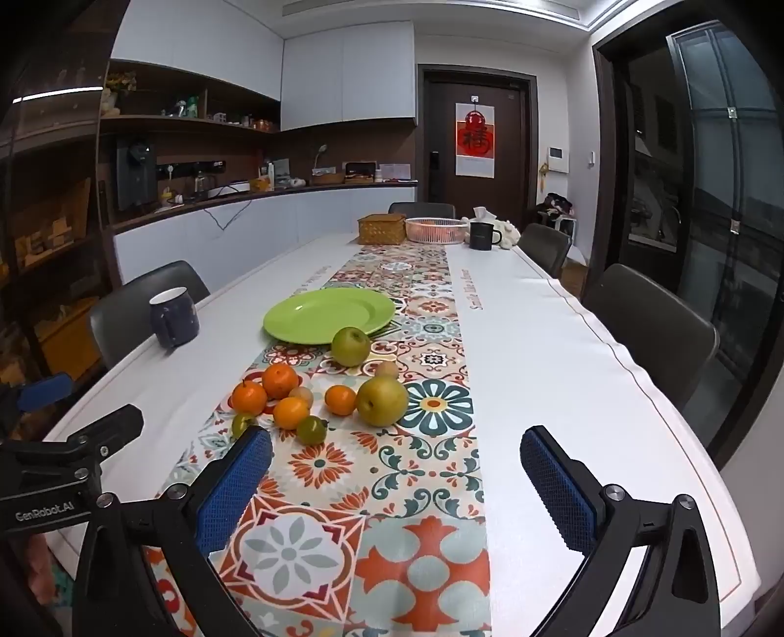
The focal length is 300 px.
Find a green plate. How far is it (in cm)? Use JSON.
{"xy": [308, 317], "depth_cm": 50.5}
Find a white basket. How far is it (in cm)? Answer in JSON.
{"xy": [426, 229], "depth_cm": 106.5}
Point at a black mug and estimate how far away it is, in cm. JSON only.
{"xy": [172, 310], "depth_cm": 39.9}
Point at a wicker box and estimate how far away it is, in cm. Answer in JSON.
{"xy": [385, 229], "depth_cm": 104.5}
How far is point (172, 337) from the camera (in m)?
0.408
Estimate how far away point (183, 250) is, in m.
1.020
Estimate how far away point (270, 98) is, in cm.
153.6
